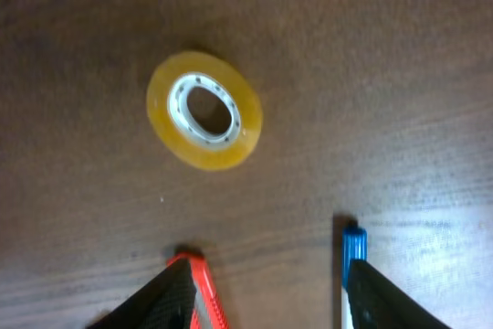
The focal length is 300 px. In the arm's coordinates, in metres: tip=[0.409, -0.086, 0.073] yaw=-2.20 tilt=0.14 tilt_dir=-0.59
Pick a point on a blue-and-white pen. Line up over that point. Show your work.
Blue-and-white pen: pixel (354, 246)
Where the gripper would land: (273, 183)
Error right in the picture ≈ 0.047 m
Error up in the picture ≈ -0.034 m
Picture right, in the arm's axes = (cos(yaw), sin(yaw)) = (cos(-2.20), sin(-2.20)) = (-0.589, -0.808)
Picture up, in the arm's axes = (-sin(yaw), cos(yaw)) = (0.808, -0.589)
Move = error right × picture right + error up × picture up = 0.047 × (-0.589, -0.808) + (-0.034) × (0.808, -0.589) = (-0.055, -0.018) m
Goal = tip + move = (0.409, -0.086) + (-0.055, -0.018) = (0.354, -0.104) m
Length of the move = √((-0.055)² + (-0.018)²) = 0.058 m
Already lined up (within 0.02 m)? 0.058 ≥ 0.02, so no
